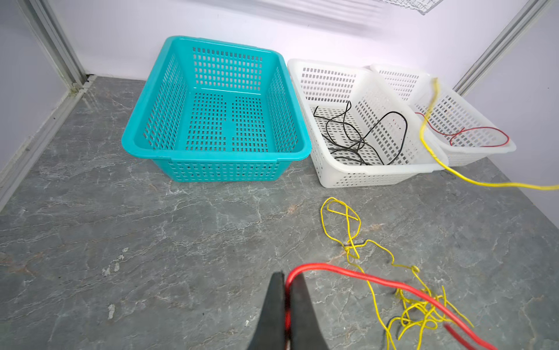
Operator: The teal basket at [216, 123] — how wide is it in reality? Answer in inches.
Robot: ~10.4 inches
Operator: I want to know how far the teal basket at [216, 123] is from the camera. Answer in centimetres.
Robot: ~45.6 centimetres
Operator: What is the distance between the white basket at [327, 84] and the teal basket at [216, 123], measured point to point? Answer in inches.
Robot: ~12.7 inches
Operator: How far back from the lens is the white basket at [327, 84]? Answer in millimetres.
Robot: ~557 millimetres
